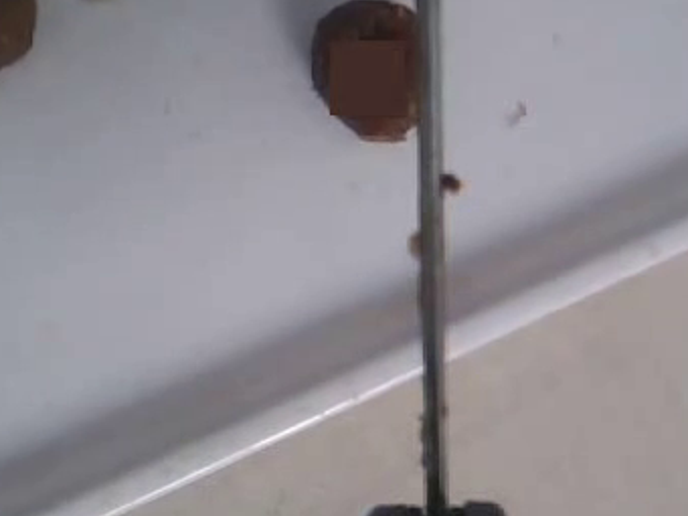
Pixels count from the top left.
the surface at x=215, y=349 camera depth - 20.4cm.
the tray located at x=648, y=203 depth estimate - 21.1cm.
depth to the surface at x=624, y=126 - 21.6cm.
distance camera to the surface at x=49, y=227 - 20.8cm.
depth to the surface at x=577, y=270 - 20.4cm.
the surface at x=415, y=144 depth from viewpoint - 21.3cm.
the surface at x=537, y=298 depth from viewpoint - 20.2cm.
